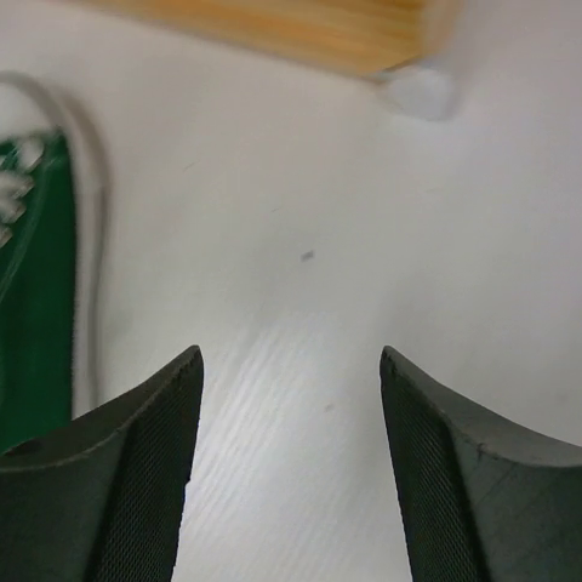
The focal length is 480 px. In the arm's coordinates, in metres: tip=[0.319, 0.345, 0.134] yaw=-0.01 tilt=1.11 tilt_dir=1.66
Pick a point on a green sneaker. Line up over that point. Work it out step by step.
Green sneaker: pixel (9, 269)
Going straight down, the gripper lands at: (334, 378)
Error right in the image ≈ -0.173 m
Error up in the image ≈ 0.059 m
Image right, in the arm's axes = (cos(yaw), sin(yaw)) = (cos(-0.01), sin(-0.01)) = (1.000, -0.010)
Image up, in the arm's axes = (-sin(yaw), cos(yaw)) = (0.010, 1.000)
Move = error right · image right + error up · image up = -0.173 · (1.000, -0.010) + 0.059 · (0.010, 1.000) = (-0.172, 0.061) m
Goal = tip + move = (0.319, 0.345) + (-0.172, 0.061) = (0.147, 0.406) m
Length of the move = √((-0.172)² + 0.061²) = 0.182 m
Lined up before the move (within 0.02 m)? 0.182 ≥ 0.02, so no
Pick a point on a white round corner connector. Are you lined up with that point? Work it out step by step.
White round corner connector: pixel (423, 91)
Going straight down, the gripper lands at: (334, 378)
Error right in the image ≈ 0.058 m
Error up in the image ≈ 0.158 m
Image right, in the arm's axes = (cos(yaw), sin(yaw)) = (cos(-0.01), sin(-0.01)) = (1.000, -0.010)
Image up, in the arm's axes = (-sin(yaw), cos(yaw)) = (0.010, 1.000)
Move = error right · image right + error up · image up = 0.058 · (1.000, -0.010) + 0.158 · (0.010, 1.000) = (0.060, 0.157) m
Goal = tip + move = (0.319, 0.345) + (0.060, 0.157) = (0.379, 0.502) m
Length of the move = √(0.060² + 0.157²) = 0.168 m
Lined up (within 0.02 m)? 0.168 ≥ 0.02, so no
